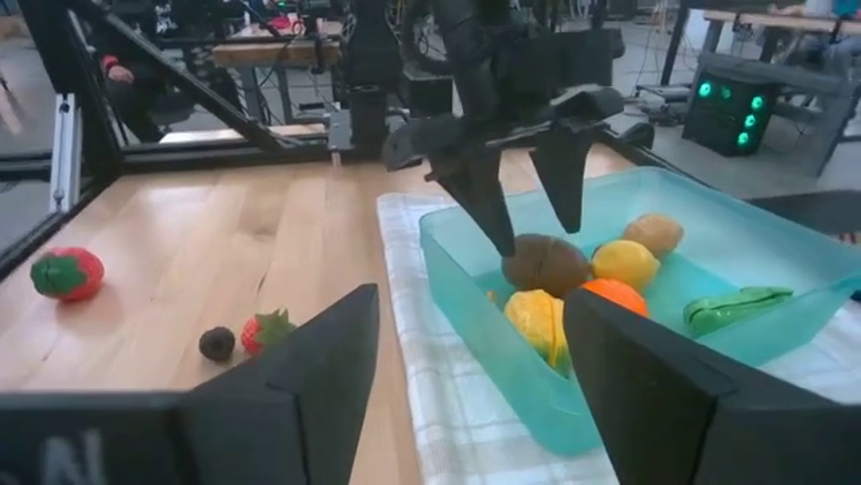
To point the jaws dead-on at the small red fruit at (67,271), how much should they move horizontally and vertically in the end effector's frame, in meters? Left by 0.298 m; down by 0.089 m.
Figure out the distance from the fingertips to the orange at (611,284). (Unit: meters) 0.229 m.
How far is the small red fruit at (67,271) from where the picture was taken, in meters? 0.340 m.
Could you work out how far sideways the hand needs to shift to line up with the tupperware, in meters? Right by 0.253 m.
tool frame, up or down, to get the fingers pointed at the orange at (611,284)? Down.
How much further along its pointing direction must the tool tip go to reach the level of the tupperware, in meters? 0.237 m.
